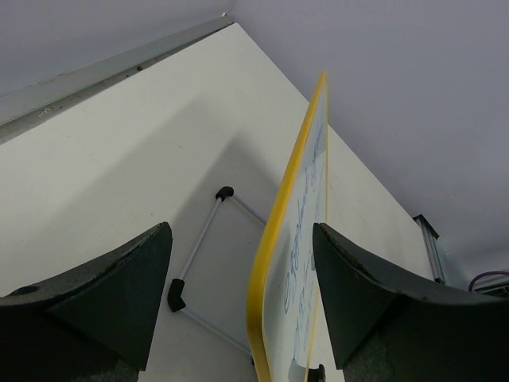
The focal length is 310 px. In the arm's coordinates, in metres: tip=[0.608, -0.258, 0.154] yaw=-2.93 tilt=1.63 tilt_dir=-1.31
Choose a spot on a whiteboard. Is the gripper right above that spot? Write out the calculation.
Whiteboard: at (283, 286)
Going straight down, the gripper lands at: (242, 230)
Gap right in the image ≈ 0.025 m
Gap up in the image ≈ -0.020 m
Image right, in the arm's axes = (cos(yaw), sin(yaw)) = (cos(-2.93), sin(-2.93)) = (-0.978, -0.210)
Image up, in the arm's axes = (-sin(yaw), cos(yaw)) = (0.210, -0.978)
Move = gap right * image right + gap up * image up = 0.025 * (-0.978, -0.210) + (-0.020) * (0.210, -0.978) = (-0.029, 0.014) m
Target = tip + move = (0.608, -0.258) + (-0.029, 0.014) = (0.579, -0.244) m
Distance to move = sqrt((-0.029)^2 + 0.014^2) = 0.032 m
Lined up (within 0.02 m)? 0.032 >= 0.02, so no
